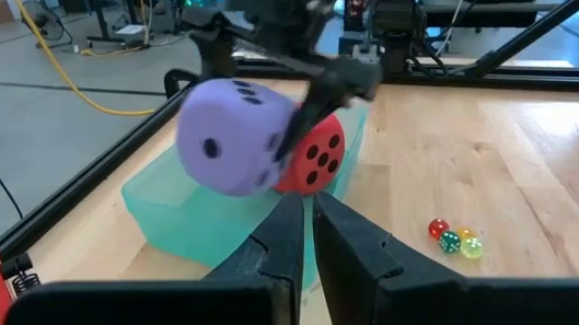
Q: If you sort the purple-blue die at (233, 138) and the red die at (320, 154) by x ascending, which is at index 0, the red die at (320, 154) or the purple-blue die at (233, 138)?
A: the purple-blue die
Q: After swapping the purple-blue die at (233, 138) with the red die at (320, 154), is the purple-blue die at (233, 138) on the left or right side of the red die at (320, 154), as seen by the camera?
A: right
